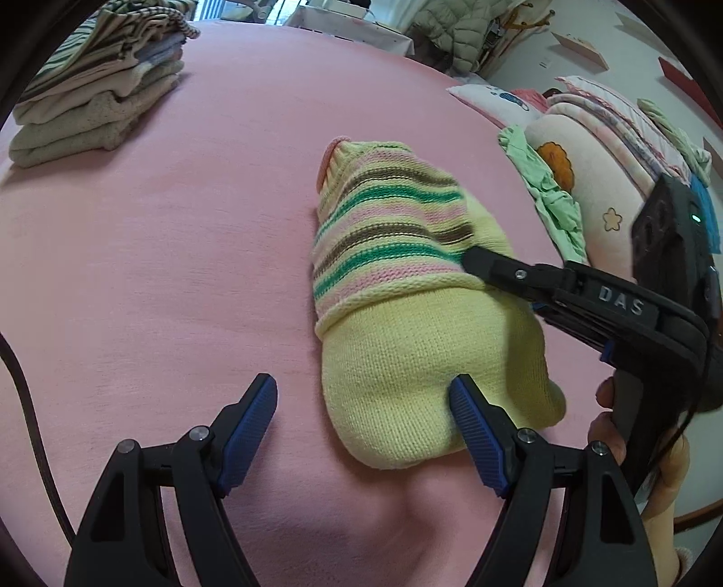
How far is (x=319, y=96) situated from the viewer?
35.7cm

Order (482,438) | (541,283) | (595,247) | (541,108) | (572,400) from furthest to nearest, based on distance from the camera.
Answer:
1. (541,108)
2. (595,247)
3. (572,400)
4. (541,283)
5. (482,438)

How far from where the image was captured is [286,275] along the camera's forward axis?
188mm

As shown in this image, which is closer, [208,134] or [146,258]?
[146,258]

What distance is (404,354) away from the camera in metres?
0.12

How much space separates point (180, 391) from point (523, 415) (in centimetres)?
18.6

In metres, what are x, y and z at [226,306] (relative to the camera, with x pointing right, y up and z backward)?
(-0.084, 0.000, -0.160)

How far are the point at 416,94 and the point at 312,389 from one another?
2.597 ft

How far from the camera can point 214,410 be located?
0.425 feet

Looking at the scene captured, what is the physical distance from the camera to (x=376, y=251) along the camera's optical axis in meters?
0.14

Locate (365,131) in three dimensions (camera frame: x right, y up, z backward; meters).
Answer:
(0.008, 0.252, -0.344)

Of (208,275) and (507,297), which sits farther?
(208,275)

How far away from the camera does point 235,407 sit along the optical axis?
85 mm

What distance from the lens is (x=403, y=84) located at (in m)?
0.61

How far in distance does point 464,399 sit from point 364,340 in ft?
0.17

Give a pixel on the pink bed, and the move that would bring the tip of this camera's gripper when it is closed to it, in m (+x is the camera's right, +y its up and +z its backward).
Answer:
(158, 270), offset (-0.135, 0.059, -0.019)

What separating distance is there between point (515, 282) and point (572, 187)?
0.76 metres

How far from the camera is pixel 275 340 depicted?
0.537 feet
